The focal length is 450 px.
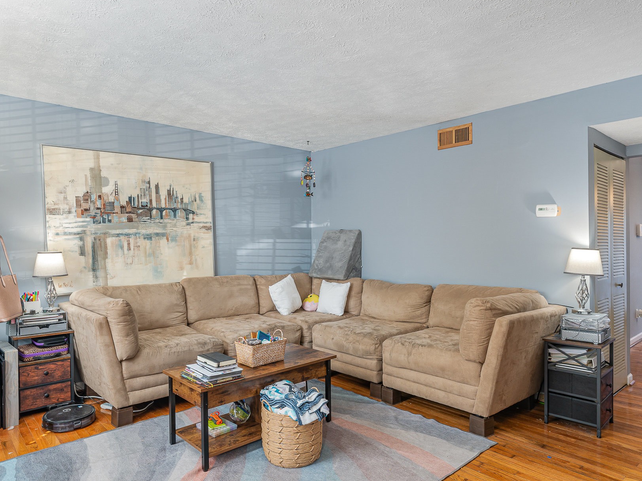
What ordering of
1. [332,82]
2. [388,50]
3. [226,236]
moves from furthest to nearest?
1. [226,236]
2. [332,82]
3. [388,50]

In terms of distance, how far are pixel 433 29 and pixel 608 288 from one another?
9.07ft

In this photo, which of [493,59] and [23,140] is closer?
[493,59]

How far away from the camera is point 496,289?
12.8 ft

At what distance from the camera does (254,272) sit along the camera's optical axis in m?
5.21

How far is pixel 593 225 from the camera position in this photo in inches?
141

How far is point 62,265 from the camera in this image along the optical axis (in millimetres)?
3460

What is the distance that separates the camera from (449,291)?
4156 millimetres

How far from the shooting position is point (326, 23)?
2.42 metres

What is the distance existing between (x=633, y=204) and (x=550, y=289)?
259cm

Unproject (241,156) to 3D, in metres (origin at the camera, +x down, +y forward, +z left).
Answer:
(-0.95, 5.05, 0.90)

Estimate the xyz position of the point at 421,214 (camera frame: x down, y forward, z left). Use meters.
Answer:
(-0.27, 4.64, -1.02)

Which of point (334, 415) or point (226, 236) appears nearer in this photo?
point (334, 415)

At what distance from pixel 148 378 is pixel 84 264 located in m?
1.36

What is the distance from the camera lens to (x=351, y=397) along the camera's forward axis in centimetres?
358

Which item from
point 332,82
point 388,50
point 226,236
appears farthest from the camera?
point 226,236

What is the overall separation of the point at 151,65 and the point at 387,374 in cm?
281

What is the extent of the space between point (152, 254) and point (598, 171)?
3.99 m

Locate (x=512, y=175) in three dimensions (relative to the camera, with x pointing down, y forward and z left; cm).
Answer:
(-56, 396, -165)

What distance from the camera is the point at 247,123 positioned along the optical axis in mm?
4370

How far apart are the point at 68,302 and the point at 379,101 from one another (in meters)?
3.15

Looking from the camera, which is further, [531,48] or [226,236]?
[226,236]

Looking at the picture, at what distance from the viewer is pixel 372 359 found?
366 cm
